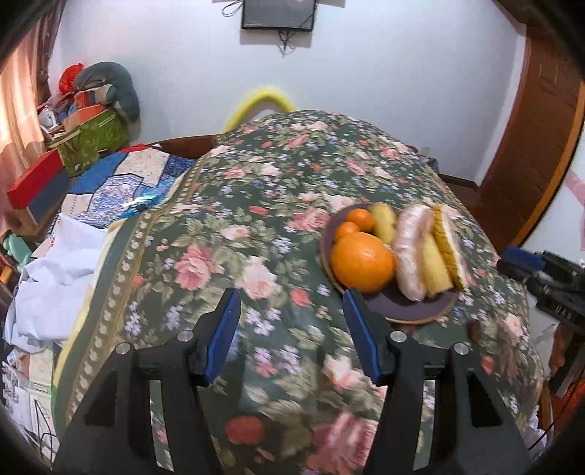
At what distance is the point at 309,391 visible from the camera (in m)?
0.15

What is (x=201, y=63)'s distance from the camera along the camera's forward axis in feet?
3.16

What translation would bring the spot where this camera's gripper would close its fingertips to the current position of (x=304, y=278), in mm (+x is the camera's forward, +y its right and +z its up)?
(101, 12, -10)

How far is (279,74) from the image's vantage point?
3.602 ft

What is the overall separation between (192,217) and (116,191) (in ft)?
1.86

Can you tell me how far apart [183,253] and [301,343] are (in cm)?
15.8

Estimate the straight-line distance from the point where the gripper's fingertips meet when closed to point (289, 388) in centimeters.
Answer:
9.1

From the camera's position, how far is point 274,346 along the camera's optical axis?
0.18m

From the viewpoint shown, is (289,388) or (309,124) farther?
(309,124)

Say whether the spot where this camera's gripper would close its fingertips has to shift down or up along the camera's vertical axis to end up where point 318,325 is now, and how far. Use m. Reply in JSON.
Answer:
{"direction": "down", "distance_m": 0.049}

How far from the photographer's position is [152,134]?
1.23 meters

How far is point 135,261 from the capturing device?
0.790 feet

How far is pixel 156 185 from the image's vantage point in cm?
66.6

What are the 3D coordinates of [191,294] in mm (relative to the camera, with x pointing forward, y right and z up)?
(198, -99, -58)

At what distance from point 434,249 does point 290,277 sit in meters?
0.17

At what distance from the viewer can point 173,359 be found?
0.06m

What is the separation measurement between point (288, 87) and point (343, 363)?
142.6cm

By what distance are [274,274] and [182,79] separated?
4.699 ft

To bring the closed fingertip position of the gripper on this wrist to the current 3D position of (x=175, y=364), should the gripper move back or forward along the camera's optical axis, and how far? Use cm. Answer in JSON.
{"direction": "back", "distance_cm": 7.3}

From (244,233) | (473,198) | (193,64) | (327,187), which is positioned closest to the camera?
(244,233)

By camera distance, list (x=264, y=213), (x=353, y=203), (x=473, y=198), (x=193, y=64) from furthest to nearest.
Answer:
(x=473, y=198)
(x=193, y=64)
(x=353, y=203)
(x=264, y=213)

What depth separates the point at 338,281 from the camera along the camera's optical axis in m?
0.22

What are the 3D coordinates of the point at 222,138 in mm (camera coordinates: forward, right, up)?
(680, -235, 325)

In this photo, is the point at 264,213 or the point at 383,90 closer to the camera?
the point at 264,213

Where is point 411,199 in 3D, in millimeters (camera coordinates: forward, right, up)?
(398, 235, 72)

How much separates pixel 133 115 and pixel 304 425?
1676 millimetres

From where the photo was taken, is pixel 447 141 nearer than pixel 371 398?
No
